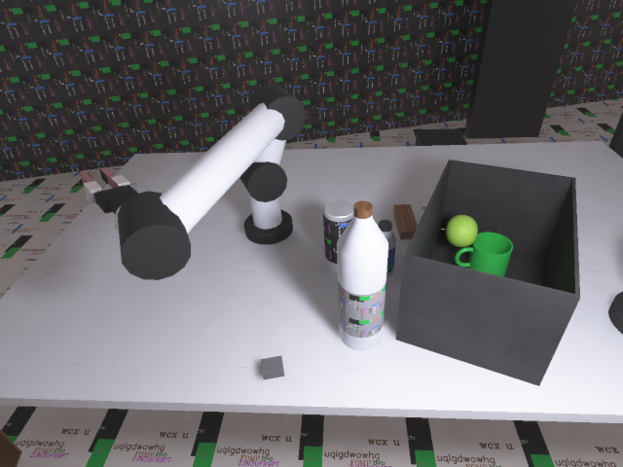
Depth estimate for point (x=407, y=320), please. Report lengths in centimetres.

About 77.8 centimeters

Tell me how far into the scene the block at (x=405, y=221) sits, measured from the camera. Report lengths in centimetres.

About 110.7 centimeters

Between point (x=147, y=197) and the mug at (x=485, y=259), which is nearer the lens?

Point (x=147, y=197)

